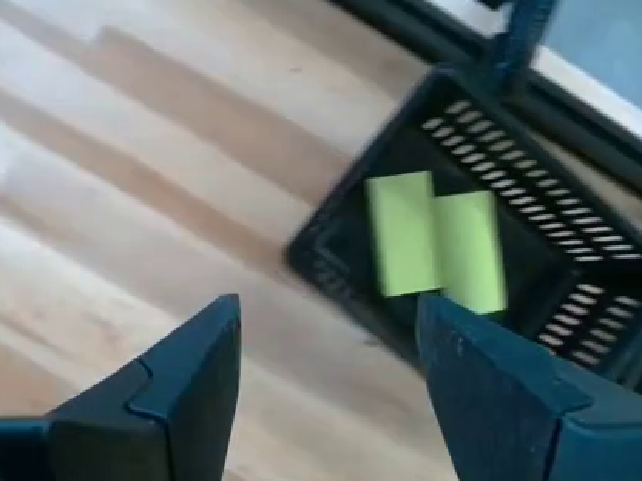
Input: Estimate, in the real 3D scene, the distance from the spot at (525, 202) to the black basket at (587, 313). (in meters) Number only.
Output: 0.066
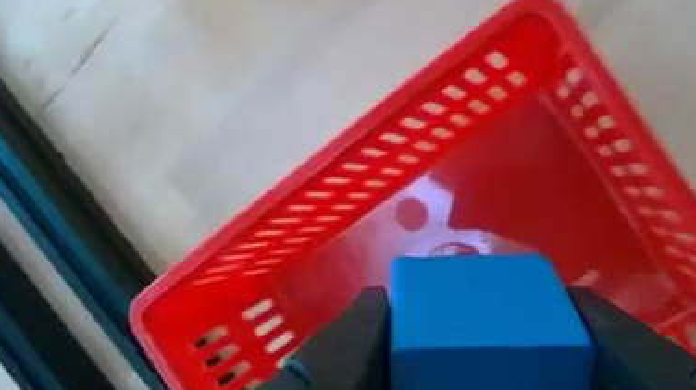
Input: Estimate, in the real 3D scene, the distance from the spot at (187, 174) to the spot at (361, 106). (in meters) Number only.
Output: 0.079
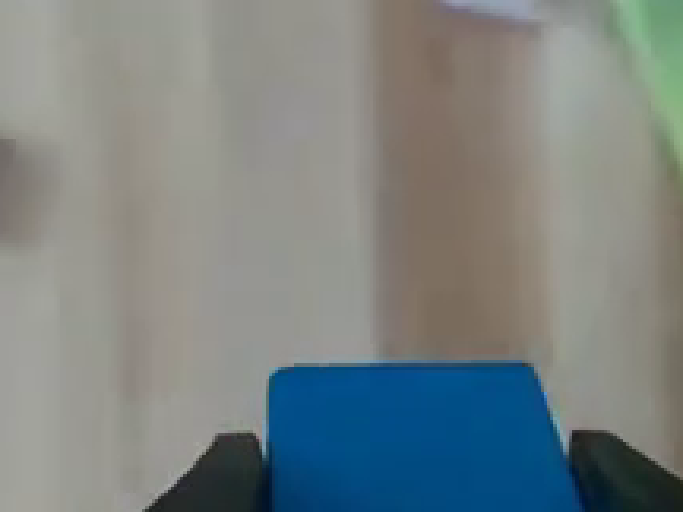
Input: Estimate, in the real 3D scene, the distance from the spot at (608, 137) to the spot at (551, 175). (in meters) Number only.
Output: 0.017
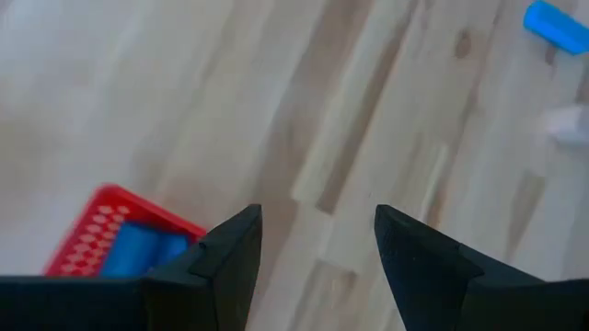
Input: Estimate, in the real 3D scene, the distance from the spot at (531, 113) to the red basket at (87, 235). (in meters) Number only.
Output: 0.439
